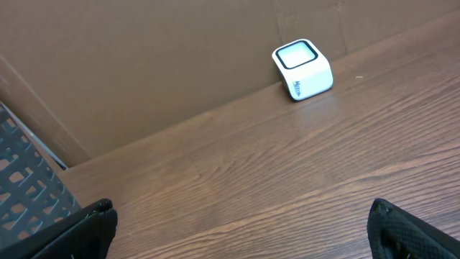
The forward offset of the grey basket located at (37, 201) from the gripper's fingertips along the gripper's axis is 0.120 m.
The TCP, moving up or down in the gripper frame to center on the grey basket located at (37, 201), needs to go 0.107 m down.
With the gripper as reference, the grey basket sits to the left.
